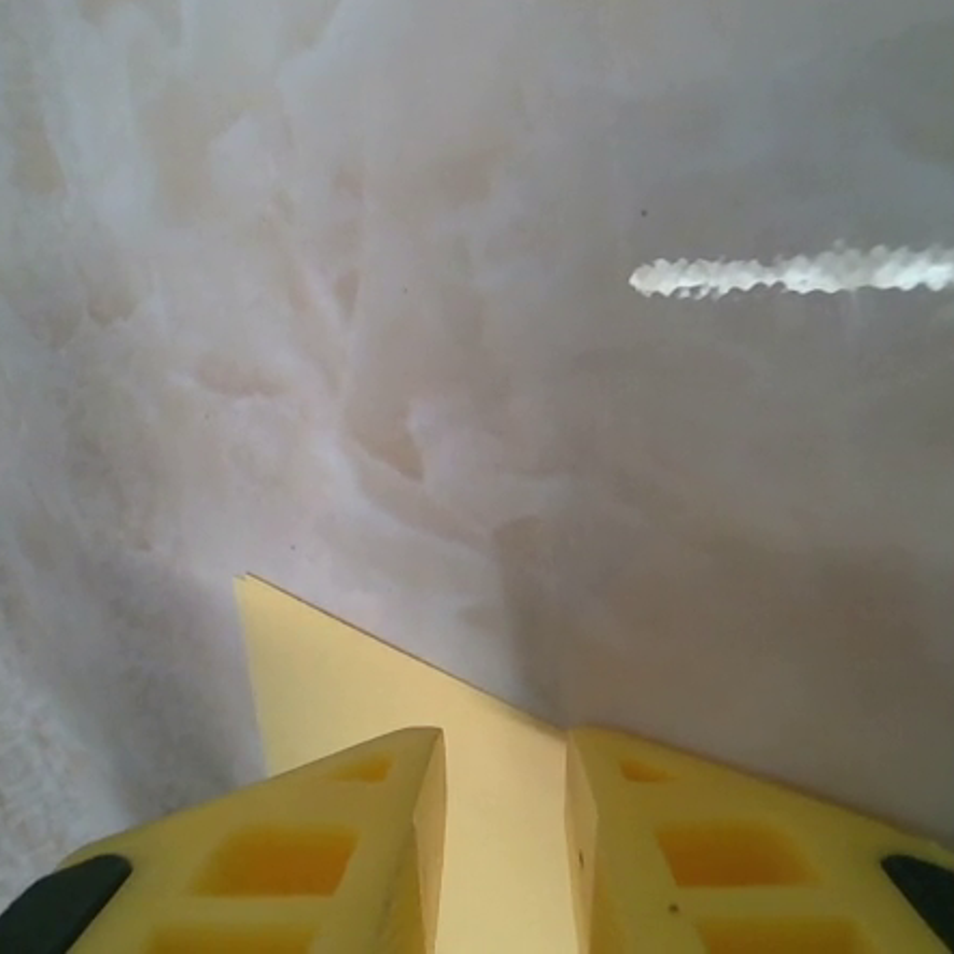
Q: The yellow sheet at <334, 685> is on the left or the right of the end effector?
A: Pretty sure it's left.
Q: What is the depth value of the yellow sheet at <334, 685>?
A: Around 12.5 centimeters.
